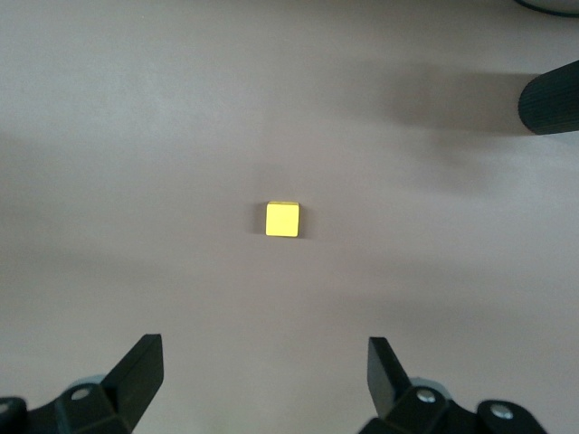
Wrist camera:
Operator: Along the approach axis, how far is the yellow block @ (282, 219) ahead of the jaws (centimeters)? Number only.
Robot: 38.3
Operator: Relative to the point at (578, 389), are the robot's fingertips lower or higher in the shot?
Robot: Higher.
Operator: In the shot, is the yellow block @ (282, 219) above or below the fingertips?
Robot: Above.
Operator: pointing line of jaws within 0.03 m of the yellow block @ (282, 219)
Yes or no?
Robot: Yes.
